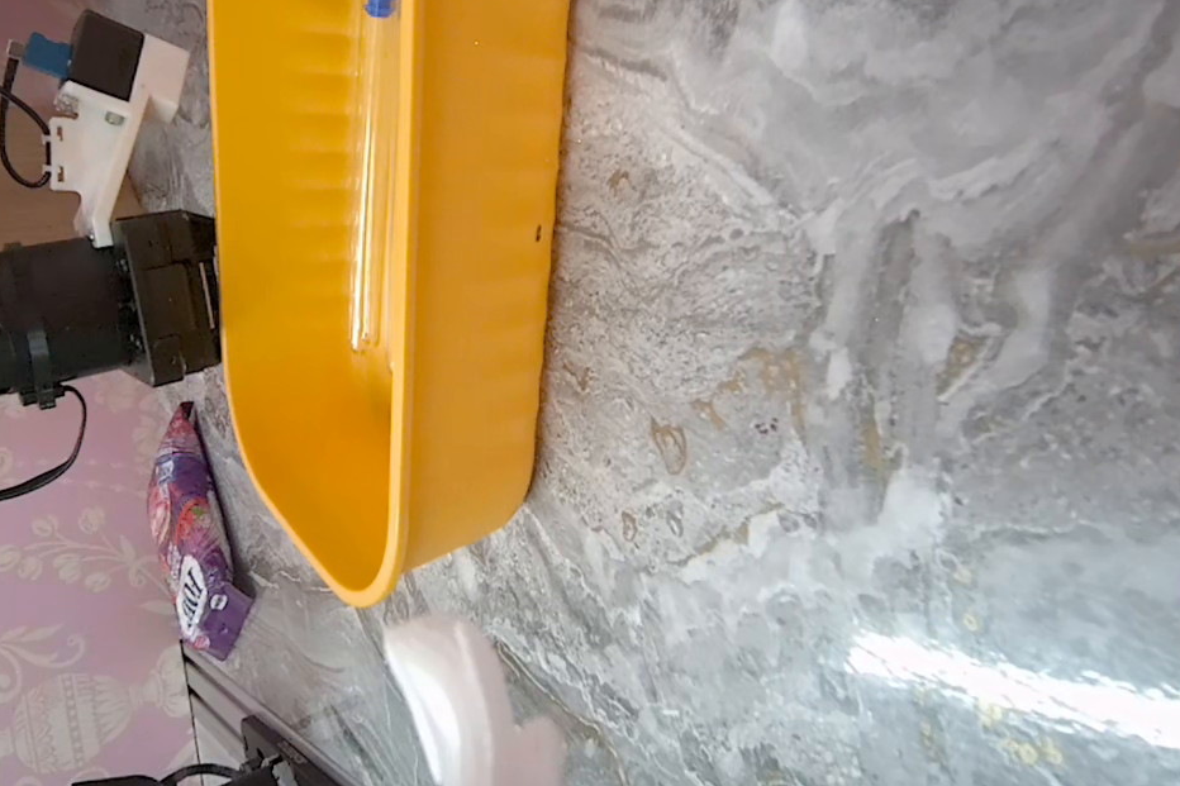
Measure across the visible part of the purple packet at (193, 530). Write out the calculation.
Real span ≈ 17.4 cm
Endpoints: (165, 431), (228, 655)
Span in the image = sqrt((228 - 165)^2 + (655 - 431)^2) = 233 px
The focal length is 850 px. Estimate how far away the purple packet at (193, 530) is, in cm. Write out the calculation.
Depth = focal length * real span / span in the image = 850 * 17.4 / 233 = 63.5 cm
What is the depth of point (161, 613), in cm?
83.9
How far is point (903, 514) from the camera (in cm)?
19.3
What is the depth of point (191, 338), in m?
0.372
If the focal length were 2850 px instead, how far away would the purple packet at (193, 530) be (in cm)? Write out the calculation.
Depth = focal length * real span / span in the image = 2850 * 17.4 / 233 = 212.8 cm
